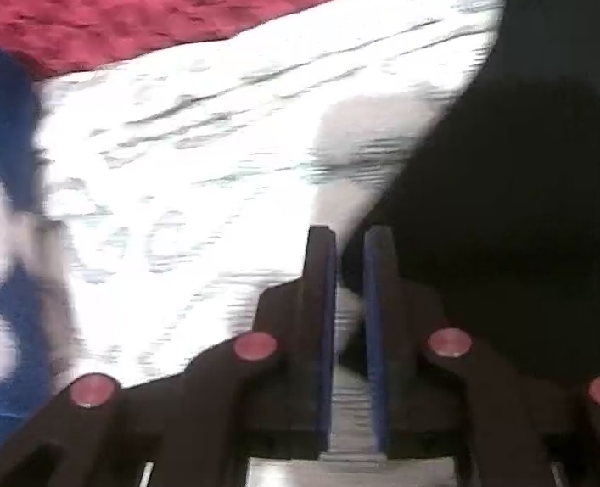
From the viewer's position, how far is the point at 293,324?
99 millimetres

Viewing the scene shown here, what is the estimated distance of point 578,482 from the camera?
0.067 m

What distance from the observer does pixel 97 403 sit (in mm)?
75

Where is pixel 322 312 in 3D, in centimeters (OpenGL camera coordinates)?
(0.4, -1.3, -10.1)

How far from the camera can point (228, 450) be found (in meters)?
0.068

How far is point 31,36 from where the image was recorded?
222mm

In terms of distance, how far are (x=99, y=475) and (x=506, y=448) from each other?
0.184ft

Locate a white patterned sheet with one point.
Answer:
(215, 129)

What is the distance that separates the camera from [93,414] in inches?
2.87

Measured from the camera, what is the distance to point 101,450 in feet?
0.226

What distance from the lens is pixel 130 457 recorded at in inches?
3.05

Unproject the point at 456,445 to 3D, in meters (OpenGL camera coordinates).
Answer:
(0.023, -0.033, -0.075)
